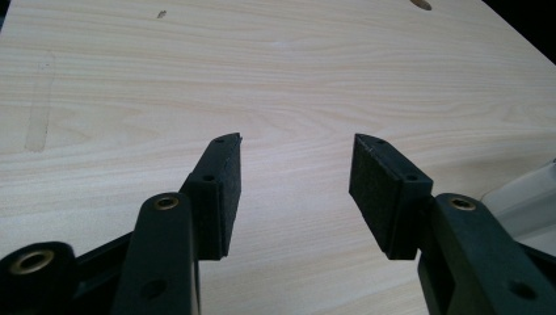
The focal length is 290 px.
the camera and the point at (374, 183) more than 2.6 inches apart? Yes.
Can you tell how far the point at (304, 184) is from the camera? Roughly 8.3 inches.
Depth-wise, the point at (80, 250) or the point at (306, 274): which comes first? The point at (80, 250).
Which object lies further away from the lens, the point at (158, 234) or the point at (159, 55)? The point at (159, 55).
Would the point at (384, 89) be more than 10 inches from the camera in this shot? Yes.
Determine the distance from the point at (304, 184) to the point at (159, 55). Roughly 6.4 inches.
